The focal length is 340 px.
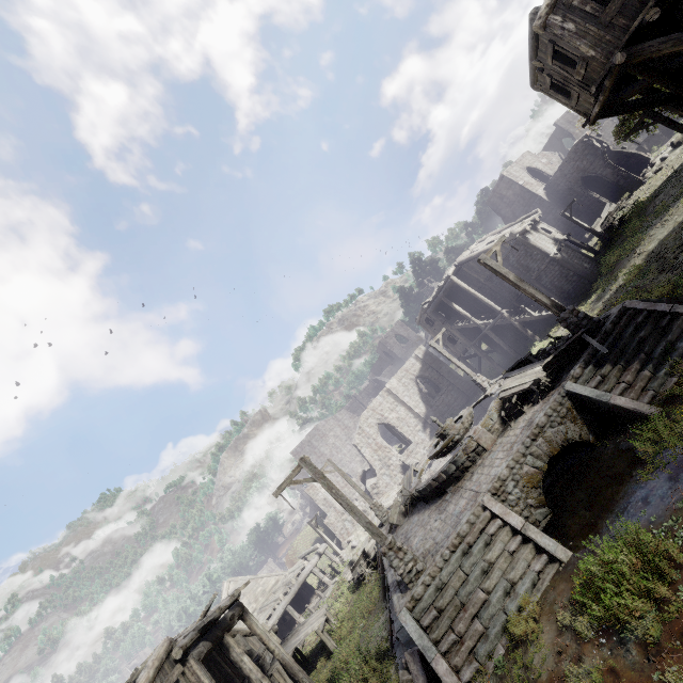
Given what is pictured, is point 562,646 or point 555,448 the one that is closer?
point 562,646

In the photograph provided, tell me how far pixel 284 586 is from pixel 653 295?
96.8ft

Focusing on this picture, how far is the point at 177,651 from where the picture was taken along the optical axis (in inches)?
404

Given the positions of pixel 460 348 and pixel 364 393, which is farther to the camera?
pixel 364 393

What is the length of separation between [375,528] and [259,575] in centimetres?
2275

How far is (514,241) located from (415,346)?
3828 cm

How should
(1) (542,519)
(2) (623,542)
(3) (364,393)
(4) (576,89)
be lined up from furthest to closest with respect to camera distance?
(3) (364,393) → (4) (576,89) → (1) (542,519) → (2) (623,542)

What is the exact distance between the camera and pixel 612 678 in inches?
203

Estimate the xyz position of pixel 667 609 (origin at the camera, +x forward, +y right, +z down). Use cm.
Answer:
(507, 484, 398)

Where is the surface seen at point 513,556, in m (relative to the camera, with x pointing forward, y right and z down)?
(8.51, 4.29, 5.36)

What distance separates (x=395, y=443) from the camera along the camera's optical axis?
148ft

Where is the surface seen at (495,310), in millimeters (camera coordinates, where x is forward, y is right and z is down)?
(28641, 12933, -2640)

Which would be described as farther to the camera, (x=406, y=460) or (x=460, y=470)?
(x=406, y=460)

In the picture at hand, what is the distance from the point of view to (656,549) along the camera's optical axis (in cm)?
580

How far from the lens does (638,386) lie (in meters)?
9.43

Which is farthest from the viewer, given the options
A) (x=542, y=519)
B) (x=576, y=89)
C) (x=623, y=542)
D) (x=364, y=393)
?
(x=364, y=393)

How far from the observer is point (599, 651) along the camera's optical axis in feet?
18.4

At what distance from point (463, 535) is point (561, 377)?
20.6ft

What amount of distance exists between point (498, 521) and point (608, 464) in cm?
320

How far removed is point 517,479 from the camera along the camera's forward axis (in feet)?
32.0

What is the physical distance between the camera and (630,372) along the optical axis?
9.77 meters

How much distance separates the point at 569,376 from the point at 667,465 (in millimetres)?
3903

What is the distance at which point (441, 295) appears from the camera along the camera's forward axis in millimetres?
31422
